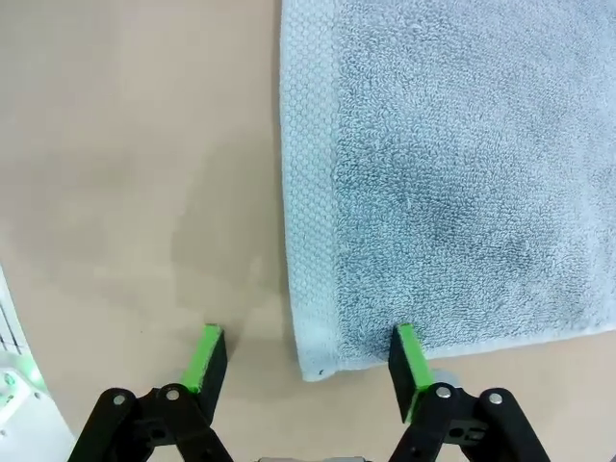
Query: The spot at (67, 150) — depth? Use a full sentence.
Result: The range from the camera to the spot at (67, 150) is 112 mm.
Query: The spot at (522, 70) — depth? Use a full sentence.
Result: The range from the camera to the spot at (522, 70) is 109 mm.
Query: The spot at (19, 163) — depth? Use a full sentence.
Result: The range from the camera to the spot at (19, 163) is 112 mm.
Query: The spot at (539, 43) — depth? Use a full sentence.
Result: The range from the camera to the spot at (539, 43) is 105 mm.
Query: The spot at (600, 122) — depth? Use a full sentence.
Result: The range from the camera to the spot at (600, 122) is 116 mm.
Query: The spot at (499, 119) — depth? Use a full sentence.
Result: The range from the camera to the spot at (499, 119) is 116 mm.
